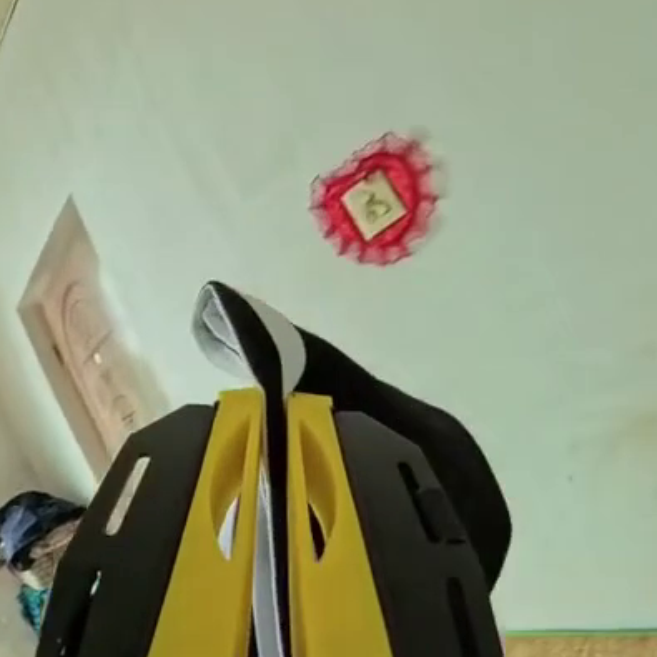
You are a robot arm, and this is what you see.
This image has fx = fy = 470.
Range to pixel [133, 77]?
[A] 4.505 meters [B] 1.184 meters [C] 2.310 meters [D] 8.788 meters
[B] 1.184 meters
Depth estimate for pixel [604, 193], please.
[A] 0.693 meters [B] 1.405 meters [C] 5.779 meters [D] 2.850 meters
[A] 0.693 meters
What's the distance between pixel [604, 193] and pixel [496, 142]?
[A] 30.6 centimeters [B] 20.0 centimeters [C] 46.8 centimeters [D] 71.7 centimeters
[B] 20.0 centimeters
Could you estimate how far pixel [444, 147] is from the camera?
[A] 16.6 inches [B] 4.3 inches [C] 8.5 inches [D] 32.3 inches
[D] 32.3 inches
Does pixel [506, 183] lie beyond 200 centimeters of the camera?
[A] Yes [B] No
[B] No
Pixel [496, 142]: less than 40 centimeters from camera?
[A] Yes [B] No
[B] No
